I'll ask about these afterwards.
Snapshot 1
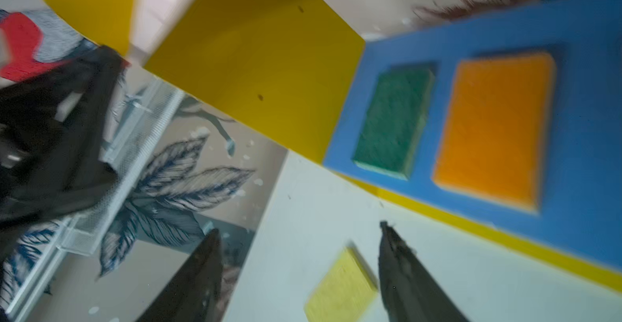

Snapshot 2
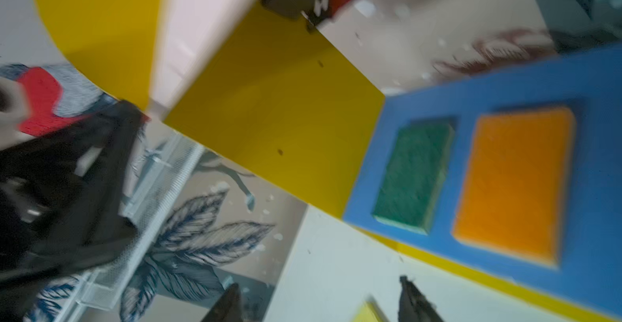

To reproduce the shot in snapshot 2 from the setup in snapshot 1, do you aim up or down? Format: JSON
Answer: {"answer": "up"}
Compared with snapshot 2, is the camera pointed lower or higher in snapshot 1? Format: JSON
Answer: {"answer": "lower"}
